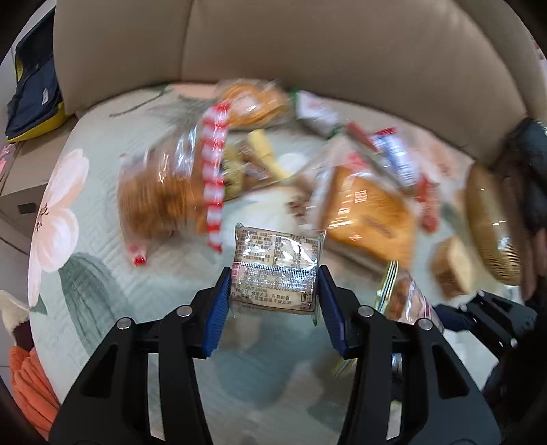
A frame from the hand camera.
Before I do anything, I need to know how wide the small square snack packet is. Reply in plain English. In reality, the small square snack packet is 1.8 inches wide.
How far does the beige backrest at (308,45) sit from the small square snack packet at (276,270)? Reply in plain English. The small square snack packet and the beige backrest are 11.2 inches apart.
